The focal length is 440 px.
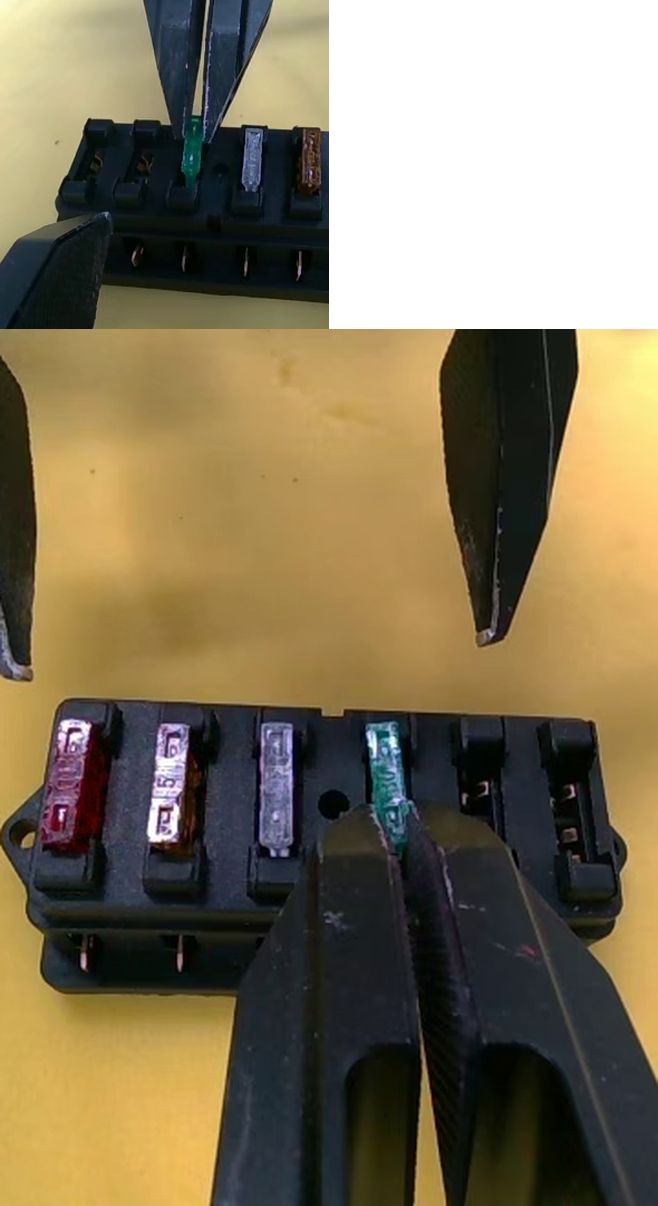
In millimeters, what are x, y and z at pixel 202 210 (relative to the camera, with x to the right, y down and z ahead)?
(10, 13, 121)

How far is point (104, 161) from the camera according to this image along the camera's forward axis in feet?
0.457

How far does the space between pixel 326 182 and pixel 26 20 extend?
193 millimetres

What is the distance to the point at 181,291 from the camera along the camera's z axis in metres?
0.134

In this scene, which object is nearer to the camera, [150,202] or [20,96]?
[150,202]

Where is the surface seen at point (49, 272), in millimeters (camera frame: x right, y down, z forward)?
(-18, 17, 71)

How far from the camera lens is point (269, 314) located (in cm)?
12.5

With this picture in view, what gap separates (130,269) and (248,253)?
1.45 inches

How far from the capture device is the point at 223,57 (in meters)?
0.116

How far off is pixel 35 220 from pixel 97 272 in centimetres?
7.5

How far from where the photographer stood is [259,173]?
12.1 centimetres

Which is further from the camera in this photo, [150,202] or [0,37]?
[0,37]

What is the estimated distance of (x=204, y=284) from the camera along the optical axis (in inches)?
5.04

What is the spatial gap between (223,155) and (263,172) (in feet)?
0.045

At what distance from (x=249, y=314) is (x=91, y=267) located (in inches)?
2.29

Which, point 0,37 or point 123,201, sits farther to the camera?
point 0,37

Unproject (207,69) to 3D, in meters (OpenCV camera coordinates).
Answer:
(0.012, -0.025, 0.119)

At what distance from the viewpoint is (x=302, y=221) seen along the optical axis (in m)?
0.114

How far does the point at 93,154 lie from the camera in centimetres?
14.3

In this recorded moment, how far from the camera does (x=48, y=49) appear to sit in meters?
0.227
